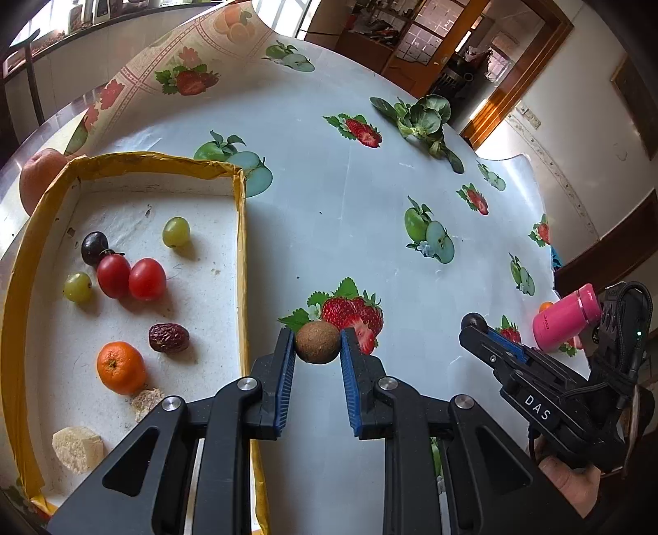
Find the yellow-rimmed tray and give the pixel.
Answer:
(242, 230)

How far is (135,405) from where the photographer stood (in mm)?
113

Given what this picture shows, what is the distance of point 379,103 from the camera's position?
365 millimetres

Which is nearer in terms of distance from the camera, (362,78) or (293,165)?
(293,165)

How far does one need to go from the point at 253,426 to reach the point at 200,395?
110mm

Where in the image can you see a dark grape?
[93,247]

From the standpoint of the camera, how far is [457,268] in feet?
0.978

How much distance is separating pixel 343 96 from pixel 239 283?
1.106 ft

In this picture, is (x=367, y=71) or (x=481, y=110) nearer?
(x=367, y=71)

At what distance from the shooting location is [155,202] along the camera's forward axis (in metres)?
0.195

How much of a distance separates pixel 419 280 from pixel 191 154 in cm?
28.5

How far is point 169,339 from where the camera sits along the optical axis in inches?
5.65

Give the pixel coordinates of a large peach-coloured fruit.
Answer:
(39, 179)

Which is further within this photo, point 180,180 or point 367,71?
point 367,71

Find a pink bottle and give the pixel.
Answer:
(566, 317)

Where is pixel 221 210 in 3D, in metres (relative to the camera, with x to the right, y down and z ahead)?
(-0.087, -0.054, 0.216)

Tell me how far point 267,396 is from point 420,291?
0.228 m

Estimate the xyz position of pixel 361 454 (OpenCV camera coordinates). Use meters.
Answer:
(0.036, 0.145, 0.158)

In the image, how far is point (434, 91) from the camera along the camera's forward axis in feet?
6.425

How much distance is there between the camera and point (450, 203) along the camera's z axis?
0.350 meters

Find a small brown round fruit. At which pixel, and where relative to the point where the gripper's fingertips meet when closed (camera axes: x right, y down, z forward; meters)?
[317,343], offset (0.001, -0.003, -0.023)

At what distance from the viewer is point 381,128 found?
1.129 ft

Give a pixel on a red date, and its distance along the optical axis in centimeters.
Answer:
(169, 338), 14.4 centimeters
